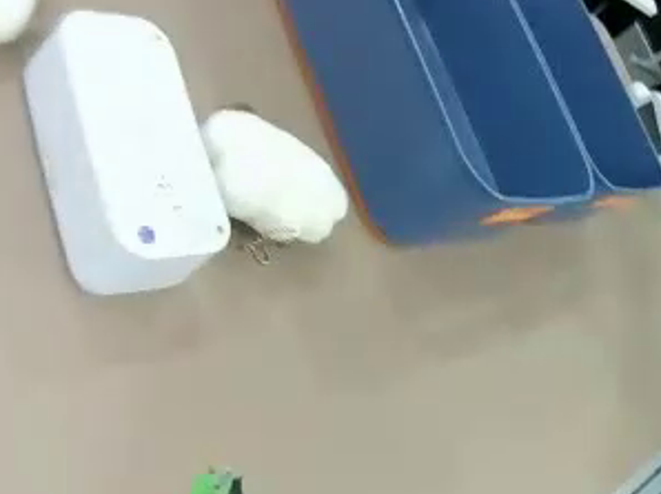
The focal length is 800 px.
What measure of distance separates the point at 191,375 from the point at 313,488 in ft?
0.30

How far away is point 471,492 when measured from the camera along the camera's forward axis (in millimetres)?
513

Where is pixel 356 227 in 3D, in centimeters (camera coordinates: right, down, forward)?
(1.7, -1.4, 54.6)

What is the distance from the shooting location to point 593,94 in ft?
2.72

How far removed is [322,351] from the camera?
477 mm

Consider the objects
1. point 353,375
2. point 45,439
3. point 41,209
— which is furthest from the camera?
point 353,375

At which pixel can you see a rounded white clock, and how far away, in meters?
(120, 147), 0.369 meters

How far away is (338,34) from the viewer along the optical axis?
1.809 feet

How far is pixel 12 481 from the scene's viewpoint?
0.32 metres

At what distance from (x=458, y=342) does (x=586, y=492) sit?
0.18 m

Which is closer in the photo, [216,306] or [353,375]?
[216,306]

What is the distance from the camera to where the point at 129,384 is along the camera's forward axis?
0.38 m

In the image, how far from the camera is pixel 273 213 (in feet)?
1.47

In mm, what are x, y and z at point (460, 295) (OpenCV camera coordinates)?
(97, 37, 599)

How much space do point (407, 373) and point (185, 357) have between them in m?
0.17

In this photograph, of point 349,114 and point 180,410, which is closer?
point 180,410

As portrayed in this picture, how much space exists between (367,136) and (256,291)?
0.14 meters

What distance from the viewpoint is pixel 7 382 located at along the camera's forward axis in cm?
33.7
